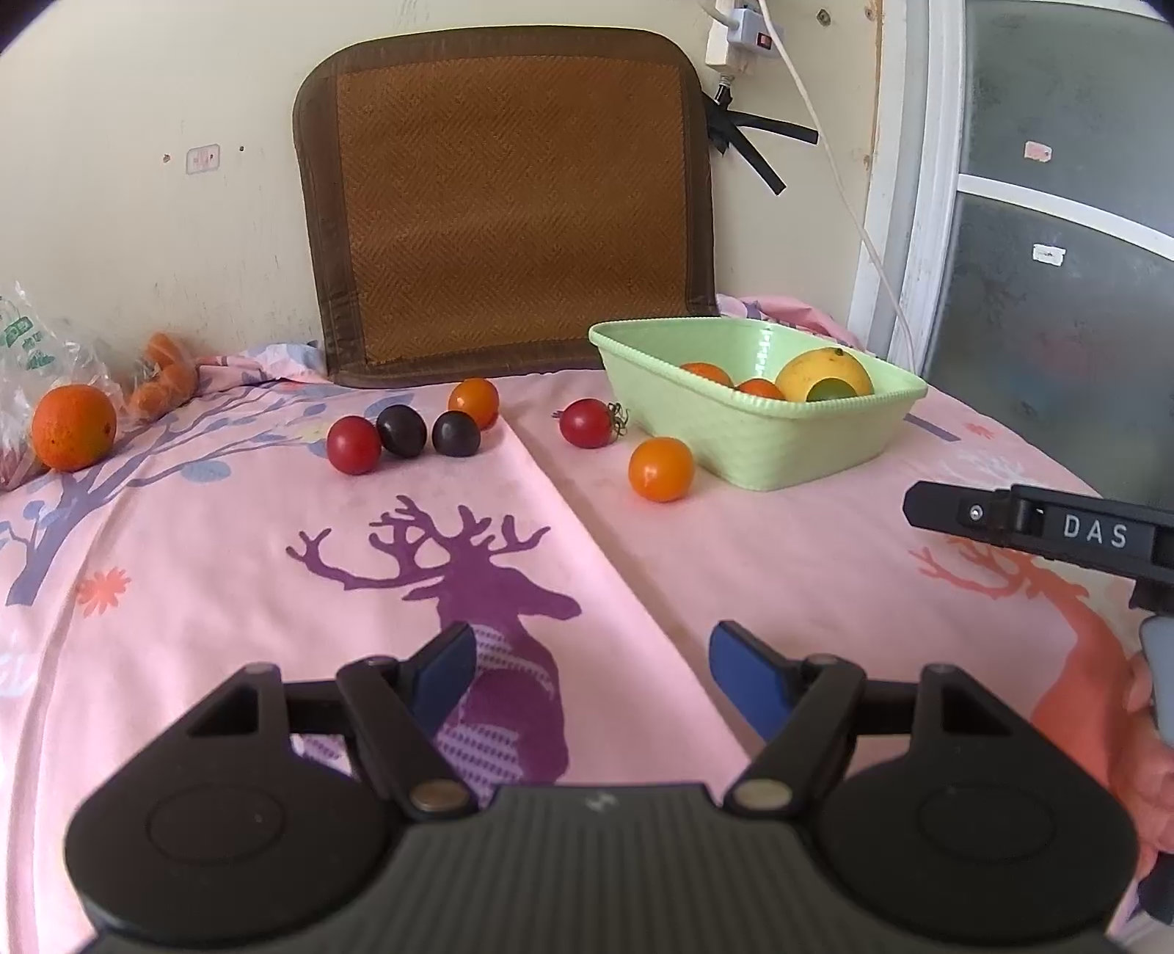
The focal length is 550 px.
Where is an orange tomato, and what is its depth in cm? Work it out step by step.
Pixel: (658, 468)
Edges: (628, 470), (694, 470)
Size in pixels = 694 - 628 = 66 px
Physical size ≈ 3.0 cm
Depth = focal length * physical size / size in pixels = 550 * 3.0 / 66 = 25.0 cm
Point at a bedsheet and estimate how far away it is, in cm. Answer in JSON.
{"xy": [213, 548], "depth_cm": 19.8}
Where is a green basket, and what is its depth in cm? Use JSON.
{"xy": [756, 442], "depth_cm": 24.6}
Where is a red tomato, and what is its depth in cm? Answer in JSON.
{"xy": [352, 442], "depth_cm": 25.0}
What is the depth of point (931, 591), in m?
0.207
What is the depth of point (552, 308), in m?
0.491
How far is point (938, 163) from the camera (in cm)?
45.8
